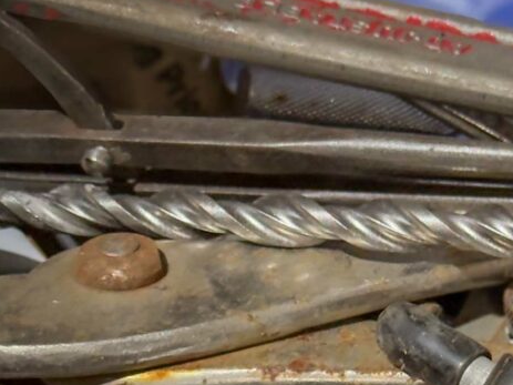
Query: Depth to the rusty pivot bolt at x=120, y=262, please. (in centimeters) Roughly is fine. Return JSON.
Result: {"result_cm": 34}
